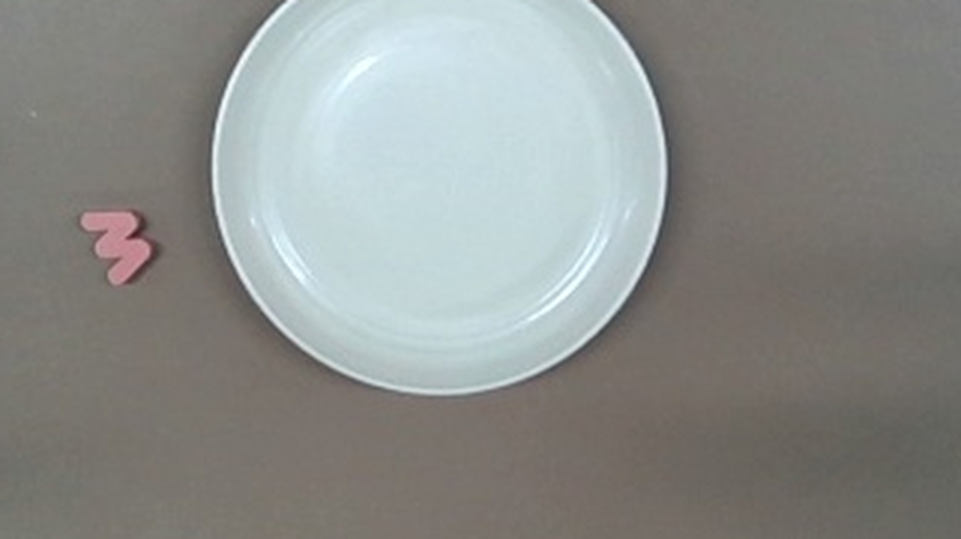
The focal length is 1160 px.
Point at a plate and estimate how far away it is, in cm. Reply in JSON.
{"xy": [438, 166], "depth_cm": 52.5}
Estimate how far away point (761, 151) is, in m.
0.525
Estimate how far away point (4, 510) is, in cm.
56.5
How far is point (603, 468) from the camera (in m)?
0.553
